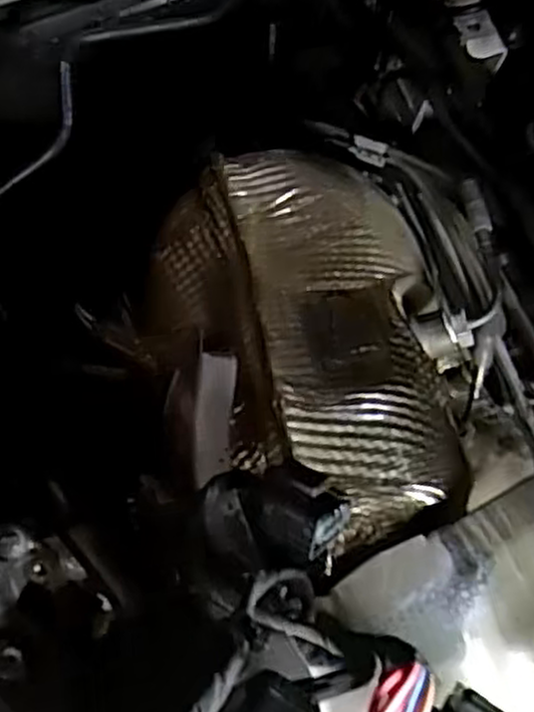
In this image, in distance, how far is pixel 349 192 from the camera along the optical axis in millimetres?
393

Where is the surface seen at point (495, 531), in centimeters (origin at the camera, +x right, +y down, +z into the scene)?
(8.4, 6.4, 29.0)

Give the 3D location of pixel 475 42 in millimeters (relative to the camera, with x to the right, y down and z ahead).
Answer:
(115, -173, 410)

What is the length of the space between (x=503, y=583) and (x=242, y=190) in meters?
0.223

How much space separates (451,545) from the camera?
0.281 meters

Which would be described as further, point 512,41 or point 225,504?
point 512,41

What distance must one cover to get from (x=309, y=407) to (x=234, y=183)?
0.473ft

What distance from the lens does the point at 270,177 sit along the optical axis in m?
0.398

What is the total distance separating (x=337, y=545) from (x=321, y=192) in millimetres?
187

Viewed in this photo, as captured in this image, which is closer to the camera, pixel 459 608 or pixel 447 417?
pixel 459 608

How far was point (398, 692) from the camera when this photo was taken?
8.65 inches

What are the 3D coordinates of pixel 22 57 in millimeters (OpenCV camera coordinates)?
(-156, -190, 476)

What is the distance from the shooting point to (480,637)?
27.2cm

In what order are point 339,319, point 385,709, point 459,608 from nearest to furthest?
point 385,709 → point 459,608 → point 339,319

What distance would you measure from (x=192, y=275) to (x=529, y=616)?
0.222 m

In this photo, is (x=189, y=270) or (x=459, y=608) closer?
(x=459, y=608)

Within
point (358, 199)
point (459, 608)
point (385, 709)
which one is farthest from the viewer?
point (358, 199)

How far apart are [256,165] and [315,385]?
0.478ft

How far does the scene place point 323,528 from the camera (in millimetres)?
262

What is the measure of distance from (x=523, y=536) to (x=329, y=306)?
0.126 metres

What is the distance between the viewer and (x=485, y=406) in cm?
49.4

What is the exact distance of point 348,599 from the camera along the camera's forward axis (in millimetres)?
276

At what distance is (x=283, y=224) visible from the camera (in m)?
0.385
